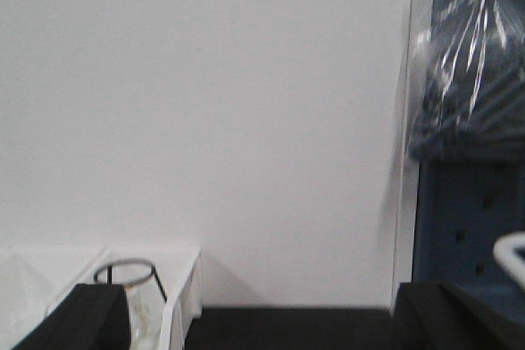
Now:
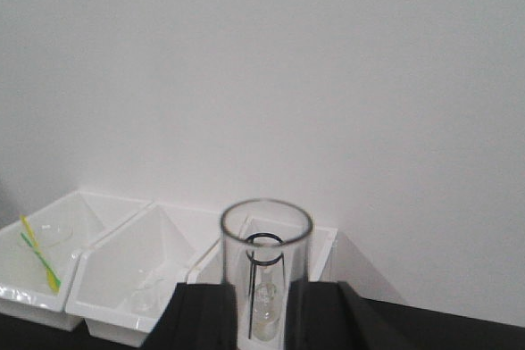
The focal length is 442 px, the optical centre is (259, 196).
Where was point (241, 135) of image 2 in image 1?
[96, 170]
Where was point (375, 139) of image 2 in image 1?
[220, 162]
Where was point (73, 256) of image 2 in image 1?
out of view
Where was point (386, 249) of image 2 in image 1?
[244, 259]
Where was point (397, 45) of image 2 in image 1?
[225, 80]
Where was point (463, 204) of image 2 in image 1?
[300, 210]
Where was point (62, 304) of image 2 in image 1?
out of view
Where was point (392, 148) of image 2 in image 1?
[235, 168]
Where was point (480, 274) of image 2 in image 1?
[323, 268]
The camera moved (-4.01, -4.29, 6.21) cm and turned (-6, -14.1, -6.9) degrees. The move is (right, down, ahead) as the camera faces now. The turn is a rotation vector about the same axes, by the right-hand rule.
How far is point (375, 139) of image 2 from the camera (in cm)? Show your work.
Same point in image 1: (220, 162)
Lens distortion: small
Corrected for the turn = (220, 162) rotated by (6, 14.1, 6.9) degrees = (337, 116)
Parallax in x = 337 − 375 = -38 px
Pixels from centre = 337 − 259 = 78 px
Depth = (focal length × move right − pixels from centre × move ahead) / parallax = (442 × (-4.01) − 78 × 6.21) / (-38) = (-1772.42 − 484.38) / (-38) = -2256.8 / (-38) = 59.4 cm
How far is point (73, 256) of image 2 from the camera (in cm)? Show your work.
Same point in image 1: out of view, so can't triangulate
Estimated depth ≈ 59.7 cm
